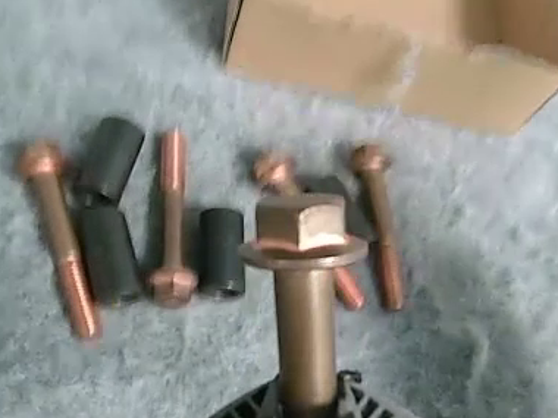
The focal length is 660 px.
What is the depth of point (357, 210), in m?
0.28
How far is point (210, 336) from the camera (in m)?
0.25
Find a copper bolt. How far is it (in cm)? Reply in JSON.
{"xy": [40, 163], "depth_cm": 23.6}
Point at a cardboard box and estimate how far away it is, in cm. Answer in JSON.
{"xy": [369, 34], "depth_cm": 25.9}
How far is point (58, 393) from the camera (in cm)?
22.4
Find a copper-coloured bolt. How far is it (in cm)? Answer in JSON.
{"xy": [275, 169], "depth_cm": 26.5}
